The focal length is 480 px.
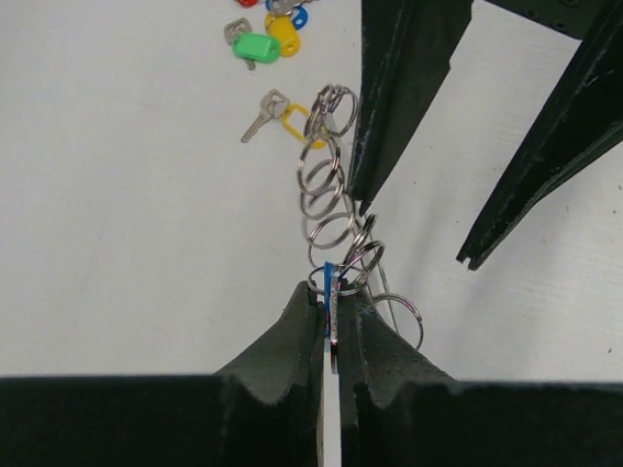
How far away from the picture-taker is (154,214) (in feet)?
1.425

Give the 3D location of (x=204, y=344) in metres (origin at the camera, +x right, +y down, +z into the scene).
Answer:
(-0.087, 0.091, 0.397)

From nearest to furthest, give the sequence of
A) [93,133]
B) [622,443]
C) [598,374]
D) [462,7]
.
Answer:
[622,443] < [462,7] < [598,374] < [93,133]

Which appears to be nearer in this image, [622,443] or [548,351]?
[622,443]

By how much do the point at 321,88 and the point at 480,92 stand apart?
12.6cm

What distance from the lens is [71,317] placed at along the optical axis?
451 mm

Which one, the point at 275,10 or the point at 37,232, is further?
the point at 37,232

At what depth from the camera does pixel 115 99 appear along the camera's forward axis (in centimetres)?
47.1

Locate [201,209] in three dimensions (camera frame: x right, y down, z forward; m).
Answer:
(-0.094, -0.021, 0.418)

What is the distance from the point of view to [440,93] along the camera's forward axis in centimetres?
35.8

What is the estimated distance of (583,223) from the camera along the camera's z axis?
30.9cm

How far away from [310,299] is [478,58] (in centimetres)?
30.1

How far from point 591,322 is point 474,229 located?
0.225 metres

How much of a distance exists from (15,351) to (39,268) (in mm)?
81

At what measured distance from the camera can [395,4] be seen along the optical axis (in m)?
0.113

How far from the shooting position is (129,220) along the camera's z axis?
1.455 ft

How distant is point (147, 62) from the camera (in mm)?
464

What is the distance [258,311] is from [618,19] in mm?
331

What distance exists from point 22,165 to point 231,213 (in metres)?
0.252

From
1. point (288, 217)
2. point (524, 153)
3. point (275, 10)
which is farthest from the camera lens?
point (275, 10)

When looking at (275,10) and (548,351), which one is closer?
(548,351)

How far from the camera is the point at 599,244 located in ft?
0.995

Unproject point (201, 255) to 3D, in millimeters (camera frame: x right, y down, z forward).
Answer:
(-92, 19, 411)
